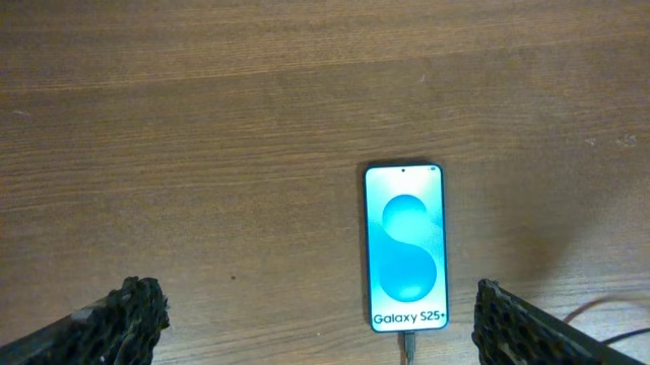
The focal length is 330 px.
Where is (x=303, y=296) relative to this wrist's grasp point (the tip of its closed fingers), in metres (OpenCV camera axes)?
(-0.021, 0.075, 0.222)

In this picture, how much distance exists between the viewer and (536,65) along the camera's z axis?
1.084 feet

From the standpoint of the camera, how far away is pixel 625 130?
0.335 meters

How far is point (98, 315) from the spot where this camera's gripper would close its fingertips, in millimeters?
55

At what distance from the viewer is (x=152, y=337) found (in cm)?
9.0

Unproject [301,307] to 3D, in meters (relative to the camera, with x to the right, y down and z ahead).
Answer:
(-0.024, 0.120, 0.317)

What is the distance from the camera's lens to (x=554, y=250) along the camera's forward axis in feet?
1.083

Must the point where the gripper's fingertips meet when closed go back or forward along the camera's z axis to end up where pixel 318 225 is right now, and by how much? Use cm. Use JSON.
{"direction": "forward", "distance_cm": 22.3}

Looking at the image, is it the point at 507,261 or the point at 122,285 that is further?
the point at 507,261

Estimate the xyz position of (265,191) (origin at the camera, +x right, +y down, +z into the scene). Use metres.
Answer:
(-0.058, 0.008, 0.316)

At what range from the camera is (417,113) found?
12.75 inches

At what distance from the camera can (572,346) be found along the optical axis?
0.199ft

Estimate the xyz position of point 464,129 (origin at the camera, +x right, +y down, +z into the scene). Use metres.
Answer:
(0.137, -0.054, 0.326)

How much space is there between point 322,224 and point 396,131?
116 millimetres

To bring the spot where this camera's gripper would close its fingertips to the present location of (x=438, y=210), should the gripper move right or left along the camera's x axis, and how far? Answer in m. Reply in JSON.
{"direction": "right", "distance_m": 0.107}

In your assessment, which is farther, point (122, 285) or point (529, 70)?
point (529, 70)

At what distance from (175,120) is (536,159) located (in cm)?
35.8

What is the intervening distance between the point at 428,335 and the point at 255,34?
1.109 feet

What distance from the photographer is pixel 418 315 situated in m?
0.313

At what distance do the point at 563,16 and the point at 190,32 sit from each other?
0.372m

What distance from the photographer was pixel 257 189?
12.42 inches

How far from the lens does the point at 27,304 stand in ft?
0.998

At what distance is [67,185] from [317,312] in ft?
0.871

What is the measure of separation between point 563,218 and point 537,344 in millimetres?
325
